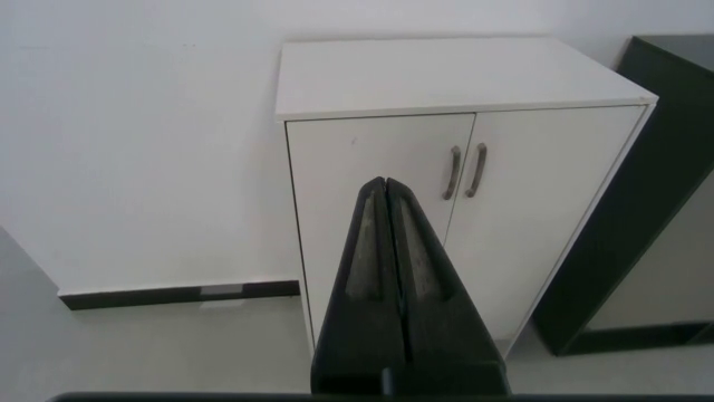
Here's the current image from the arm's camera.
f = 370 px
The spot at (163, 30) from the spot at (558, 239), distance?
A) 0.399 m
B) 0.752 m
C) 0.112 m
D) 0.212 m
B)
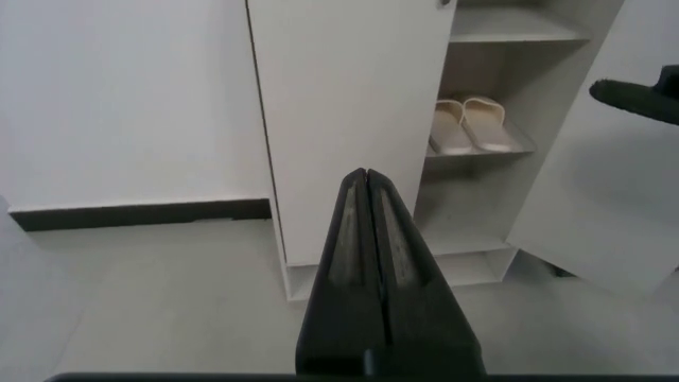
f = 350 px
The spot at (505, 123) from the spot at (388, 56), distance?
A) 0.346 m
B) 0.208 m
A)
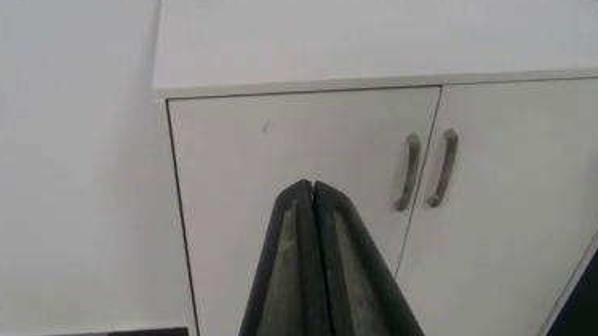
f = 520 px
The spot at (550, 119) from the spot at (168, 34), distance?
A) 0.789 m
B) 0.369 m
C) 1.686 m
B)
